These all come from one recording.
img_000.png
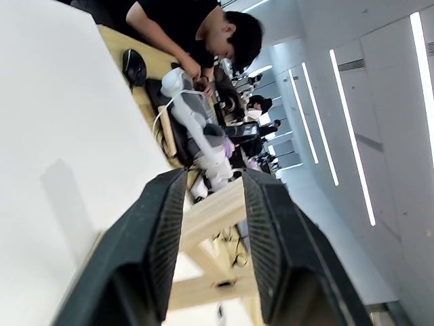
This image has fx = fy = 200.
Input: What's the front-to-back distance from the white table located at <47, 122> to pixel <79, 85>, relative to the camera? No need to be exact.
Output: Roughly 7 cm.
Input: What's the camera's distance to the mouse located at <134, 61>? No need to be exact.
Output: Approximately 48 cm.
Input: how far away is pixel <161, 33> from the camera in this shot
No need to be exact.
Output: Estimated at 83 cm.
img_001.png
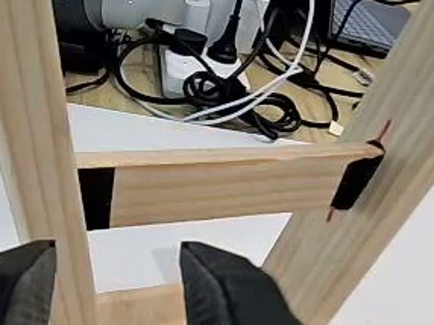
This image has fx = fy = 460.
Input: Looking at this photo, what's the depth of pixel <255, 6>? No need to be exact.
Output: That's 56 cm.
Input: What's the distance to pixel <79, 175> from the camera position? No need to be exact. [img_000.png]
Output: 27 cm from the camera.
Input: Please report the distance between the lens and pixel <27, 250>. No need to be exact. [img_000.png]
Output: Roughly 20 cm.
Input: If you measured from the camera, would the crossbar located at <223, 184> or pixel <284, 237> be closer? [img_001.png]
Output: Pretty sure it's the crossbar located at <223, 184>.
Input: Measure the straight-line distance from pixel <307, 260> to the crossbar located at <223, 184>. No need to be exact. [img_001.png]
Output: The distance is about 8 cm.
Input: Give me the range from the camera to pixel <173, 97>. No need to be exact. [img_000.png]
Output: I'd estimate 52 cm.
